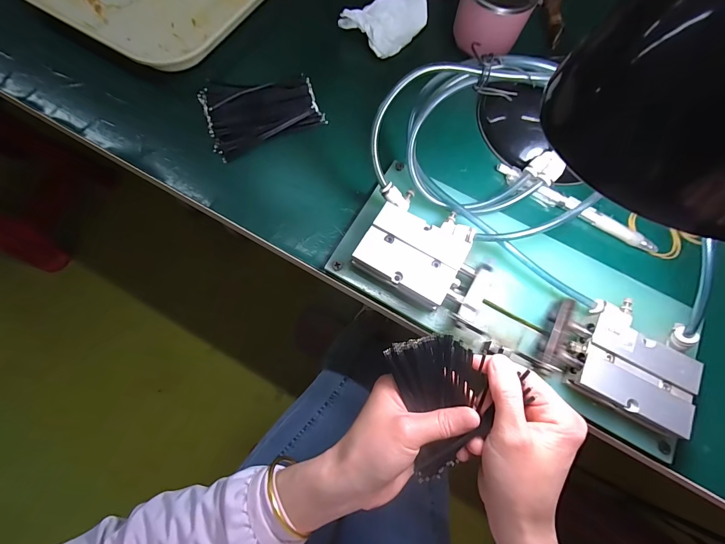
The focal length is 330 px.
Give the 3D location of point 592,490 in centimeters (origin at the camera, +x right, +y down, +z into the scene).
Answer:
(50.0, 47.5, 71.6)

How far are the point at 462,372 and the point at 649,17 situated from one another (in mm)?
208

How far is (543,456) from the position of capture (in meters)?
0.20

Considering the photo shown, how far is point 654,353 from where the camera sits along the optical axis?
229mm

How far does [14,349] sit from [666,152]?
1.72m

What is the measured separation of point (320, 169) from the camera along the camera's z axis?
297mm

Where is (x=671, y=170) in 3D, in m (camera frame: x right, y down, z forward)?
(0.117, -0.038, 0.125)

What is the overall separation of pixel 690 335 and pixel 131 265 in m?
1.39

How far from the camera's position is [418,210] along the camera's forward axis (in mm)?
287

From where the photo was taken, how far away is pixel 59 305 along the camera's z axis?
1.14 m

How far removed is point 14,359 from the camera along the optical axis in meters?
1.15

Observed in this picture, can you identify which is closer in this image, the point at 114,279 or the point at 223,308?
the point at 223,308

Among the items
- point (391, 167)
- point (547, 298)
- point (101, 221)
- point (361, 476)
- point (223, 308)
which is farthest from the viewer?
point (101, 221)

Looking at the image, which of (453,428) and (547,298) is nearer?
(453,428)

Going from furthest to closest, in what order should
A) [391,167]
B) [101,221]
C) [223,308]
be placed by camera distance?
[101,221], [223,308], [391,167]

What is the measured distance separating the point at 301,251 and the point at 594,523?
0.87m

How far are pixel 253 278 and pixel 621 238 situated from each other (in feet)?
2.88

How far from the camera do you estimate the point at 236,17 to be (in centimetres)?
34.0

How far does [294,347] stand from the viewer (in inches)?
39.12

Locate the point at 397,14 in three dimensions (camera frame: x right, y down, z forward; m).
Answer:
(0.036, -0.262, 0.334)

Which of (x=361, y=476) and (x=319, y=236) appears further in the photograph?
(x=319, y=236)

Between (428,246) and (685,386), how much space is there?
0.20m

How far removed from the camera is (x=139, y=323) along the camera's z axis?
128.4 centimetres
